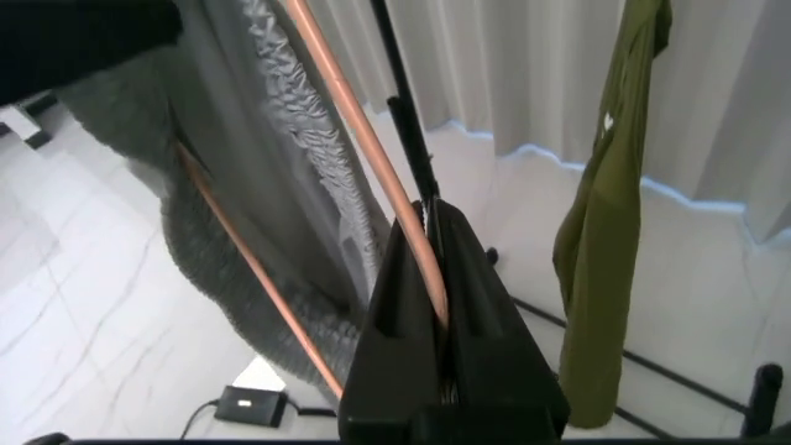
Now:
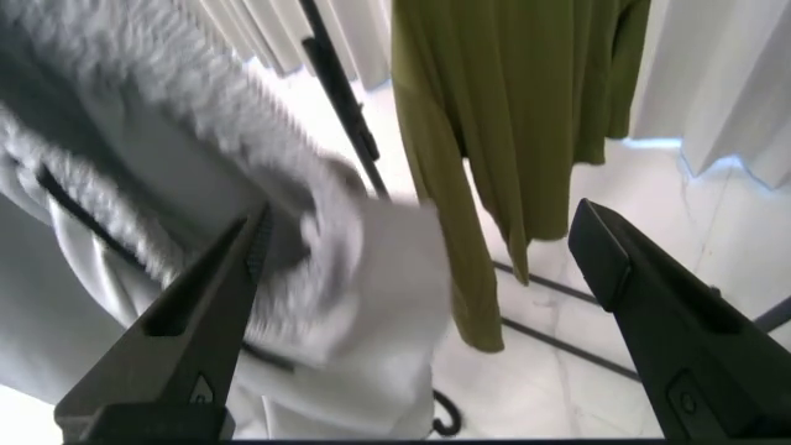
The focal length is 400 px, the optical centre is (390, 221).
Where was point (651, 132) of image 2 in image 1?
[713, 195]
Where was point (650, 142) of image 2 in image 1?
[711, 205]
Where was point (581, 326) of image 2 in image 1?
[627, 386]
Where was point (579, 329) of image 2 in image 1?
[624, 388]
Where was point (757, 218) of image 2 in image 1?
out of view
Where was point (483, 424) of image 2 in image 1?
out of view
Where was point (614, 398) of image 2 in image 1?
out of view
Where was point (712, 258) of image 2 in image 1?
[775, 332]
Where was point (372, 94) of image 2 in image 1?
[430, 134]
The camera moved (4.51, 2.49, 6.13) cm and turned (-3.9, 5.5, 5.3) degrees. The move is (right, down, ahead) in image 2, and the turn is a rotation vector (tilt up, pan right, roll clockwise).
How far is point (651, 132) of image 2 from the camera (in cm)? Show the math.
Match in image 1: (713, 195)
Lens distortion: too large to triangulate
Estimated depth ≈ 120.3 cm
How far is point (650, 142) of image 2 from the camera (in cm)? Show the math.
Match in image 1: (711, 205)
Lens distortion: too large to triangulate
Estimated depth ≈ 123.5 cm
